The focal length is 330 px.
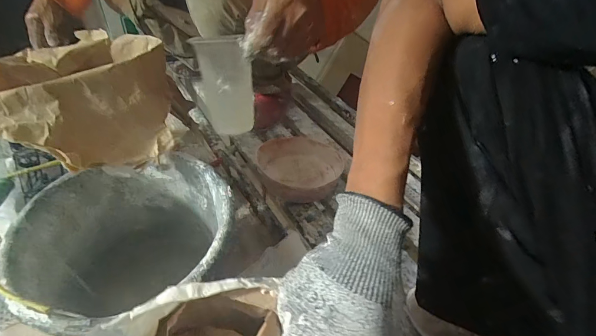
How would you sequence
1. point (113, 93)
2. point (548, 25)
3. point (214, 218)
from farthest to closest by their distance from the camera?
point (214, 218), point (113, 93), point (548, 25)

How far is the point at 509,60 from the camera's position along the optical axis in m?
0.300

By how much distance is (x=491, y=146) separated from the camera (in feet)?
1.055

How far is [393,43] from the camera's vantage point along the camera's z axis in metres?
0.320

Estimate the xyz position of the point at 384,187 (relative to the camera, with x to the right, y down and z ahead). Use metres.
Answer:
(0.076, 0.017, 0.288)

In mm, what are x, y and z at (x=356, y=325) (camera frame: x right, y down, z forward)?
(43, 115, 241)

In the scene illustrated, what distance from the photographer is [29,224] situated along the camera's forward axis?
16.61 inches

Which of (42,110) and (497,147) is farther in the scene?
(42,110)

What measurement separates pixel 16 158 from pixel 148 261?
263 millimetres

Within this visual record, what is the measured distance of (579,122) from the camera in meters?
0.299

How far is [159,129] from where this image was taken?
49.2 cm

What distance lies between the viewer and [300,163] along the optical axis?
2.876ft

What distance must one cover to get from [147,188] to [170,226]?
3.43 inches

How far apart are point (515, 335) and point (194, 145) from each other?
2.537 feet

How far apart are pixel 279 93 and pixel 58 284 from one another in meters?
0.741

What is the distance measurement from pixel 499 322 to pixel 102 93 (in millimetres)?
590

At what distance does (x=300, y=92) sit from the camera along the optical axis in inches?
46.67

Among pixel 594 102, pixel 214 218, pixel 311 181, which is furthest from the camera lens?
pixel 311 181

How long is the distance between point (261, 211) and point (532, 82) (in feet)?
1.841

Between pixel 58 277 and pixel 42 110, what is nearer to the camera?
pixel 42 110

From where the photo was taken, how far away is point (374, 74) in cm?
32.2

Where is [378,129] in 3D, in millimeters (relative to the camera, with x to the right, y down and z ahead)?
(75, -35, 305)

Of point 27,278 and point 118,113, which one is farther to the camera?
point 118,113
